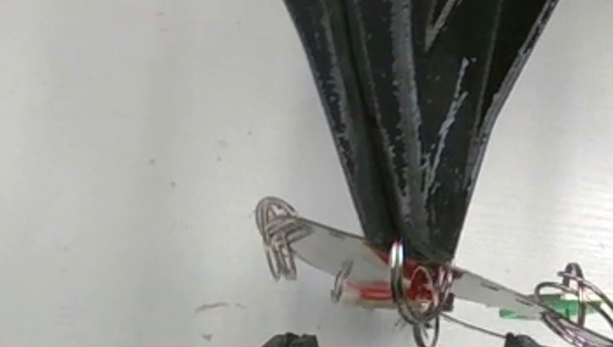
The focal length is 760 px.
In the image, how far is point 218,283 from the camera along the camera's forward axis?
42.2 centimetres

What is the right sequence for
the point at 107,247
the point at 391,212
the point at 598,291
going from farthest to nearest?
the point at 107,247, the point at 598,291, the point at 391,212

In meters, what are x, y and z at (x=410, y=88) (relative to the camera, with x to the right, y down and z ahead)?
(0.017, -0.014, 0.125)

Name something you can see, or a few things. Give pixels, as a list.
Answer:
- red key [377, 291]
- green key [559, 302]

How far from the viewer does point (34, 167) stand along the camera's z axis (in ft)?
1.451

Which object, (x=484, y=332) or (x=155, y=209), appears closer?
(x=484, y=332)

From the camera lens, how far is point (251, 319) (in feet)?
1.365

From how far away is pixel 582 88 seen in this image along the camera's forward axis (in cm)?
42.8

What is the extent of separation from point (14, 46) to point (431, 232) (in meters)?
0.378

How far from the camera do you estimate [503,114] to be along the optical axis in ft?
1.405

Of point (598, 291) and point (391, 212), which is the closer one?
point (391, 212)

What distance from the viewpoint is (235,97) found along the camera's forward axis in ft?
1.450

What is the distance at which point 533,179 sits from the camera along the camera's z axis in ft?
1.377

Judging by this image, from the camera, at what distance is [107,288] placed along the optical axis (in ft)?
1.396

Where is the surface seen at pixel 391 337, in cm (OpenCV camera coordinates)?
(4.7, 8.9, 40.8)

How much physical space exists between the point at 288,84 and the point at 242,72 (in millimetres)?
26

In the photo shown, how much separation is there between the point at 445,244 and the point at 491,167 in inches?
11.63

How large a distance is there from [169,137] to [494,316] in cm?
20.5
